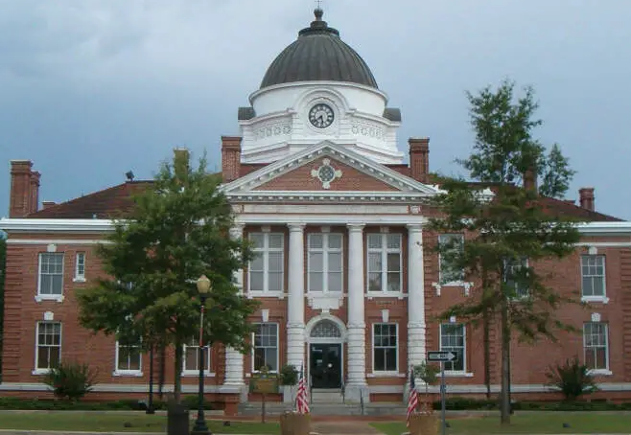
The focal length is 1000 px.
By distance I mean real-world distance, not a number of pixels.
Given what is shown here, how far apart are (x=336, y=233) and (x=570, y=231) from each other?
17.6 meters

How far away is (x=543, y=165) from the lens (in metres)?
34.7

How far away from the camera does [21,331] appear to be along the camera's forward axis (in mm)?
49822

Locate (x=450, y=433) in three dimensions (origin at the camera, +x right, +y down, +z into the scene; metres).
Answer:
(4.06, 6.51, 30.22)

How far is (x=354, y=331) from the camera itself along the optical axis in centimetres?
4874

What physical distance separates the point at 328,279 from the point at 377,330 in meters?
3.49

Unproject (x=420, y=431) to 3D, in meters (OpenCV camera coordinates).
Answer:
(2.91, 5.94, 27.86)

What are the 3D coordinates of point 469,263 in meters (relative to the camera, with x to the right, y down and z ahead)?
(5.27, 1.59, 34.31)

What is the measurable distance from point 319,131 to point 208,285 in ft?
94.0

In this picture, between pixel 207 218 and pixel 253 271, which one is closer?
pixel 207 218

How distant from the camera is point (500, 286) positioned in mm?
33939

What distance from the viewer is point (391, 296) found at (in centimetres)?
4958

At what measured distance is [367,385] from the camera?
48.5m

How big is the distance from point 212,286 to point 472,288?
18.6 m

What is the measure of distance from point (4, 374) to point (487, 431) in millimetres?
27663

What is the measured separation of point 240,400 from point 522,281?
59.8ft

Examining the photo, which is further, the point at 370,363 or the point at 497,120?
the point at 370,363

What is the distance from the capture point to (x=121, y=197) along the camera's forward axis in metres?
53.2

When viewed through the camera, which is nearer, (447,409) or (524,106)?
(524,106)

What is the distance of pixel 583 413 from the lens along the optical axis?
1601 inches

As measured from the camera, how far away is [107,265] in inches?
1398
